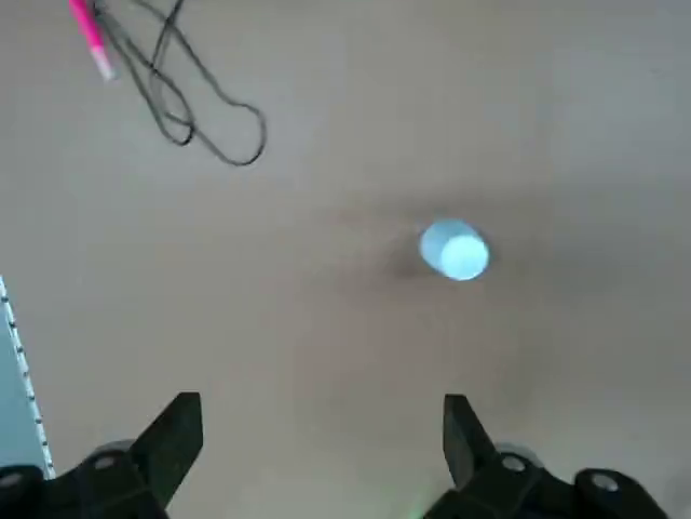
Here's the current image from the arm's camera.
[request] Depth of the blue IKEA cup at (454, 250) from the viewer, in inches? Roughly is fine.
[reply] 20 inches
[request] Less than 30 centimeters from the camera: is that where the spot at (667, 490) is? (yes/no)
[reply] no
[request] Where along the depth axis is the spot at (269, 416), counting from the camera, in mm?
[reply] 646 millimeters
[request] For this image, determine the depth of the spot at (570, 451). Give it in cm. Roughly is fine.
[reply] 66 centimeters
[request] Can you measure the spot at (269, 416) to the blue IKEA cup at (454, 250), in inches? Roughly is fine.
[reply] 15 inches
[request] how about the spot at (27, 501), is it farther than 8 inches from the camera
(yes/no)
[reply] no
